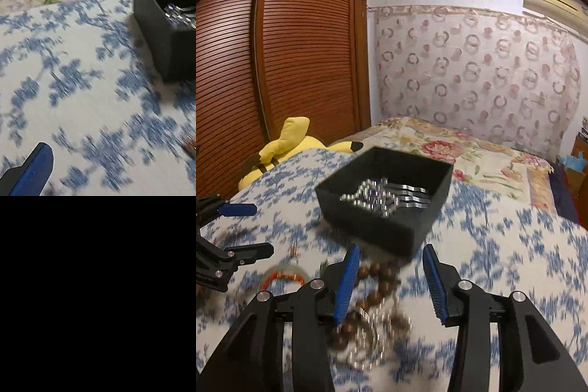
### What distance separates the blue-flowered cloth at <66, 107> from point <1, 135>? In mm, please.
59 millimetres

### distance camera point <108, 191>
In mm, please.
134 millimetres

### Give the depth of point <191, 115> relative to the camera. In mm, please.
161 millimetres

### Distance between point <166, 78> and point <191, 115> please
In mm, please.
38 millimetres

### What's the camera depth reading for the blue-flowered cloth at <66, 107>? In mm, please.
179 millimetres

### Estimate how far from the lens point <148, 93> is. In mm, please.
180 millimetres

